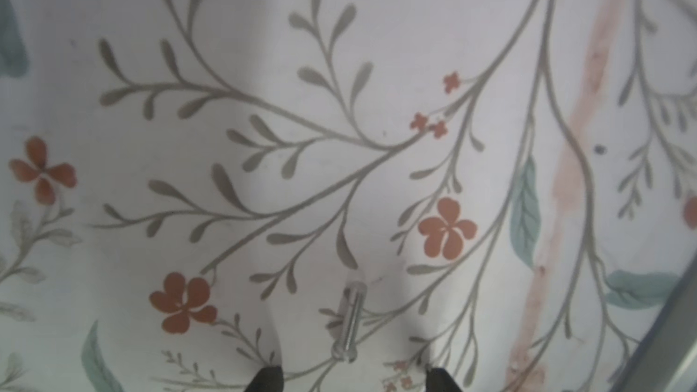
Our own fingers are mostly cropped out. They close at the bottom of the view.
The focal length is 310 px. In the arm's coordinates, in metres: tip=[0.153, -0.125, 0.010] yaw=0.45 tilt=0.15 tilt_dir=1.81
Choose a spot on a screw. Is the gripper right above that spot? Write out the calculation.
Screw: at (356, 289)
Spot straight below the gripper: (352, 371)
Gap right in the picture ≈ 0.001 m
Gap up in the picture ≈ 0.029 m
Picture right, in the arm's axes = (cos(yaw), sin(yaw)) = (cos(0.45), sin(0.45)) = (0.900, 0.435)
Picture up, in the arm's axes = (-sin(yaw), cos(yaw)) = (-0.435, 0.900)
Move = gap right × picture right + gap up × picture up = 0.001 × (0.900, 0.435) + 0.029 × (-0.435, 0.900) = (-0.012, 0.027) m
Target = tip + move = (0.153, -0.125) + (-0.012, 0.027) = (0.141, -0.098) m
Distance to move = √((-0.012)² + 0.027²) = 0.030 m
Lined up (within 0.02 m)? 0.030 ≥ 0.02, so no
